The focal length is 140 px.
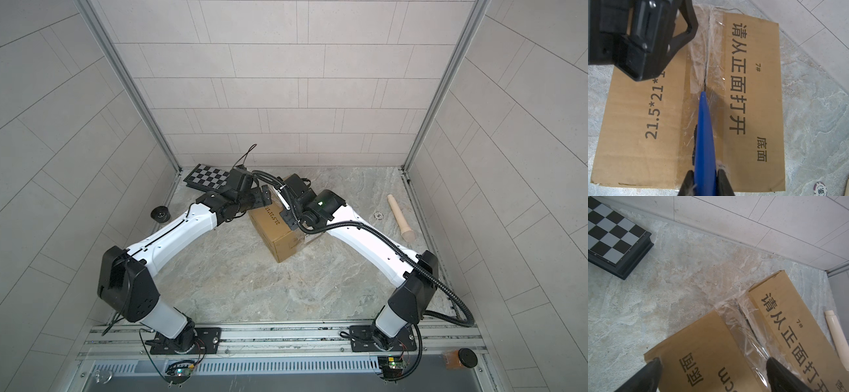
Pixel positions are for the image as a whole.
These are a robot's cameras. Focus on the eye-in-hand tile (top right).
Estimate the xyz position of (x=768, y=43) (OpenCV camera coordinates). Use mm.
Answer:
(66, -70, 199)

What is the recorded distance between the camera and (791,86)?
44.7 centimetres

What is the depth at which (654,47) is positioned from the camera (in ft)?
0.252

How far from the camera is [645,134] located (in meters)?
0.134

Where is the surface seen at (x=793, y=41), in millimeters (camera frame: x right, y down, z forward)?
(252, -181, 508)

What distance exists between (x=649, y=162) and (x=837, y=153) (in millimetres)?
533

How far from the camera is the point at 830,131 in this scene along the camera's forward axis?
0.457m

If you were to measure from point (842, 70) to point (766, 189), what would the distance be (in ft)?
1.664

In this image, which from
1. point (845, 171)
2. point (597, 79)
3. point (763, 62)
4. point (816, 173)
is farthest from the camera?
point (845, 171)

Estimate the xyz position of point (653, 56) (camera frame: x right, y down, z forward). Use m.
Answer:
(-0.041, -0.024, 0.081)

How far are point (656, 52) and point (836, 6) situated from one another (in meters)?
0.490

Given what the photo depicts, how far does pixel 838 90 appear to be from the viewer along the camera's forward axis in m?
0.500

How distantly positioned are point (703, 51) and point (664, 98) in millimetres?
72

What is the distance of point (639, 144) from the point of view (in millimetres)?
131

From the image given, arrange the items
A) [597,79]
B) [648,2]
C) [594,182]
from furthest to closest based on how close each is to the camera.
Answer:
[597,79]
[594,182]
[648,2]

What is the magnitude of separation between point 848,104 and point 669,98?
1.934 ft

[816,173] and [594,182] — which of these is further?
[816,173]

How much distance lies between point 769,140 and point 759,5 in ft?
1.519

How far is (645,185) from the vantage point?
0.125 meters

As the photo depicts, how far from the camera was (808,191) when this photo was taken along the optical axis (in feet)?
1.298

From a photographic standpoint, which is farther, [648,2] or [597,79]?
[597,79]

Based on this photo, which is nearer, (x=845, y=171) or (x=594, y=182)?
(x=594, y=182)

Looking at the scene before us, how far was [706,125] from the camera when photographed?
9.8cm
